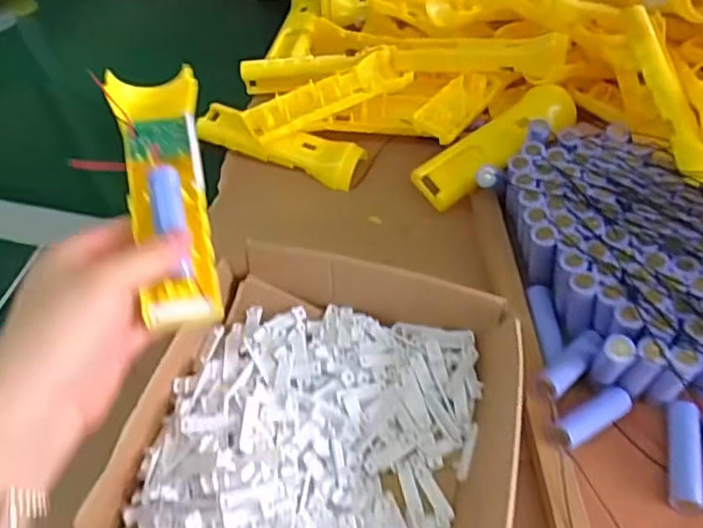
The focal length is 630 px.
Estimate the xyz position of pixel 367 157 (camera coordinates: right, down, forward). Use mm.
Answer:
(14, -98, 584)

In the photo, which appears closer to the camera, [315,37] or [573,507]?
[573,507]

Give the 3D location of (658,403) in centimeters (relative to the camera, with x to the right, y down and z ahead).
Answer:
(20.2, 9.2, 41.6)

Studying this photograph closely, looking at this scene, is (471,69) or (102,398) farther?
(471,69)

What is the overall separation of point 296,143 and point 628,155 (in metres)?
0.284

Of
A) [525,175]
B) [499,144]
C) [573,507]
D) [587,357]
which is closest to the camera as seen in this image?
[573,507]

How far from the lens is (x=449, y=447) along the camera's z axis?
0.411 metres

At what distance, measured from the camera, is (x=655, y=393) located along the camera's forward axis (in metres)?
0.417

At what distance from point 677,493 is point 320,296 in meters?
0.260

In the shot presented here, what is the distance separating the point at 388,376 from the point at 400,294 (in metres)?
0.057

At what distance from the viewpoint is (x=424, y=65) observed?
2.017 ft

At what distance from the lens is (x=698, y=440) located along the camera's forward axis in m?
0.390

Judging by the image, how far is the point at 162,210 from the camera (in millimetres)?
364

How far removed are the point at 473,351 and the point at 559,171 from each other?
15.2cm

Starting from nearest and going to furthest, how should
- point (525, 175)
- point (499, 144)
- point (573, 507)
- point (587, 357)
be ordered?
point (573, 507), point (587, 357), point (525, 175), point (499, 144)

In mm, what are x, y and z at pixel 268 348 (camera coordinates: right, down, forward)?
(-57, 58, 438)

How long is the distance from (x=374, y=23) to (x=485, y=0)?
0.402ft

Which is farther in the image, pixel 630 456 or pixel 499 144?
pixel 499 144

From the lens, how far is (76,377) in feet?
0.983

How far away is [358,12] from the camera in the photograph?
2.310 feet

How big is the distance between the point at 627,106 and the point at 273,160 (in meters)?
0.311

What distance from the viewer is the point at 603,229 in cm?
43.5

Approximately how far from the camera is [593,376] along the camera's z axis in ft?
1.379
